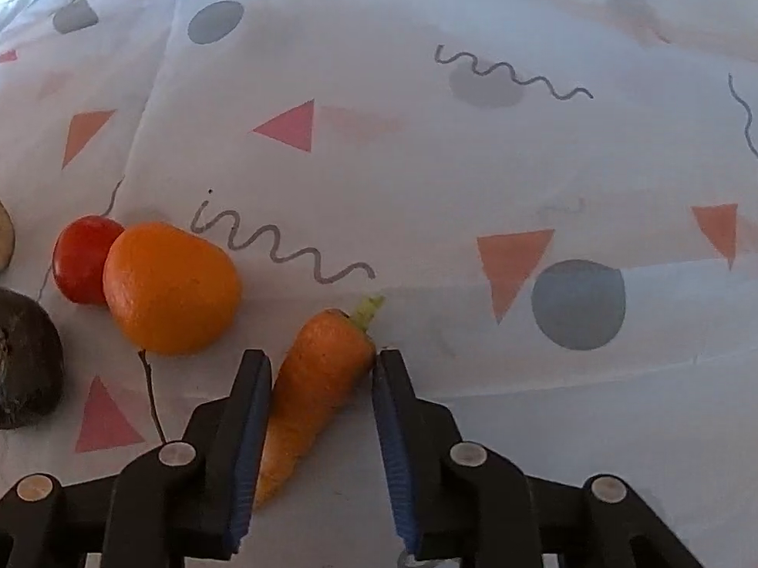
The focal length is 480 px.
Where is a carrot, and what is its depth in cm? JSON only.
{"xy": [332, 348], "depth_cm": 11.3}
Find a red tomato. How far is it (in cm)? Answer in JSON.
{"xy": [84, 244], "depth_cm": 14.3}
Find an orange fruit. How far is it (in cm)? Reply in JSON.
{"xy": [170, 286], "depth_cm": 11.8}
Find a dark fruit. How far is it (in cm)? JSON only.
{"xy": [7, 345], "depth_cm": 12.4}
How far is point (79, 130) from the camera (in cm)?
20.5
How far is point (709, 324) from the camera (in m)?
0.110
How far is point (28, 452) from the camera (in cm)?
12.9
